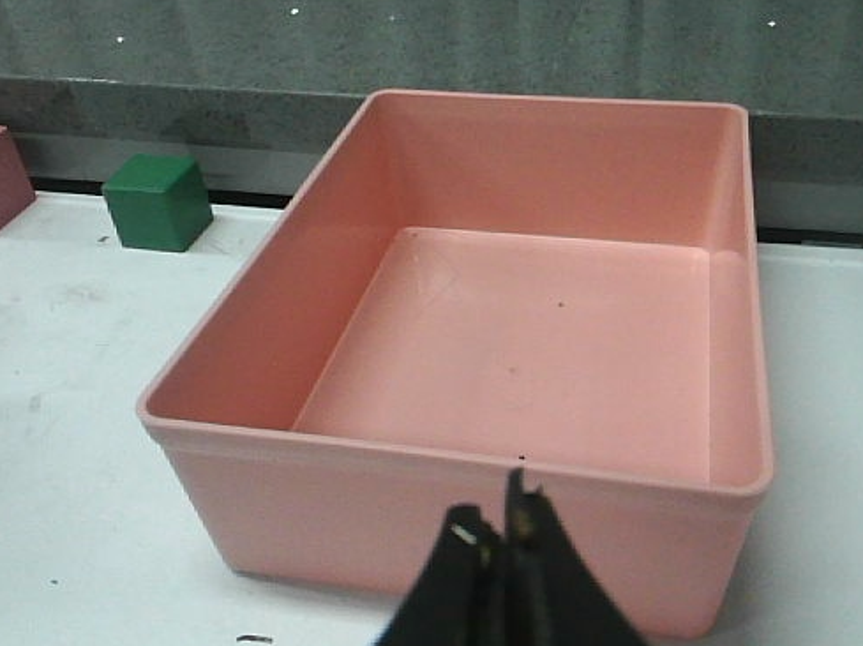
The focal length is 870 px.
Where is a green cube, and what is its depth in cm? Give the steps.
Pixel: (159, 205)
Opposite edges: (142, 153), (174, 250)
Span in the image = sqrt((174 - 142)^2 + (250 - 153)^2) = 102 px
Physical span: about 7.4 cm
Depth = focal length * physical span / span in the image = 870 * 7.4 / 102 = 63.1 cm
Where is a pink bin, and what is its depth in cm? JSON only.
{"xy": [503, 281], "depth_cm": 57.0}
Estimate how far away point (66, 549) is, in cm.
41.6
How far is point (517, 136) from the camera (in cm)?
56.8
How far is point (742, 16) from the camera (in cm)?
68.0
